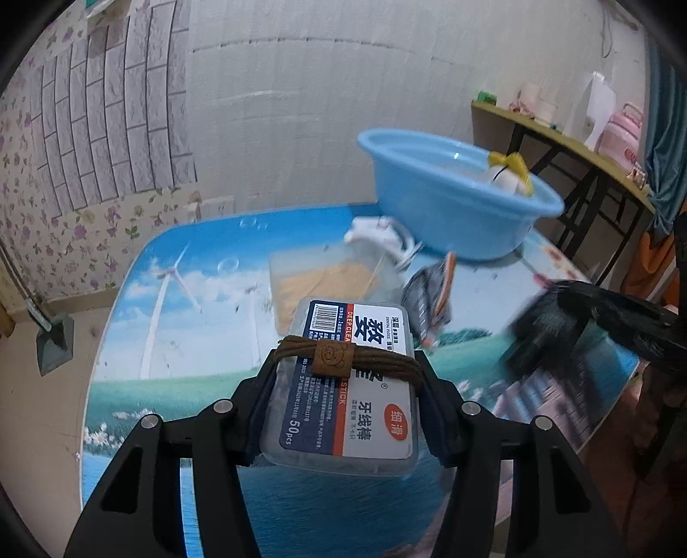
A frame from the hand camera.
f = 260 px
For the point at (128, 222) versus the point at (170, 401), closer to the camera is the point at (170, 401).
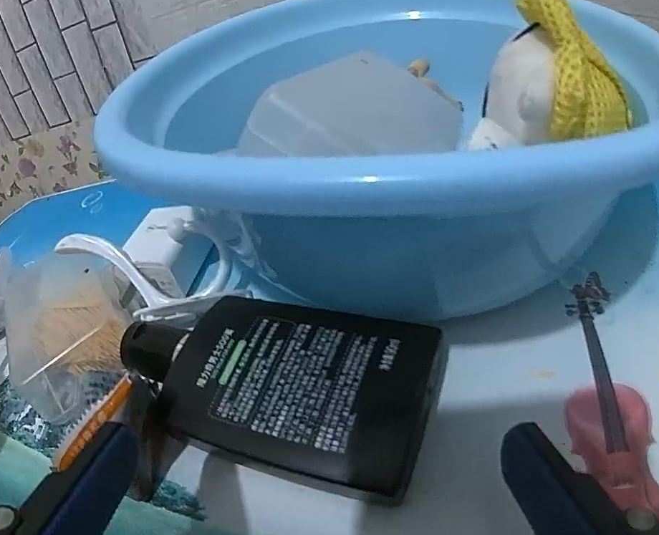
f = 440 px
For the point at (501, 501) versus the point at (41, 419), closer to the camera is the point at (501, 501).
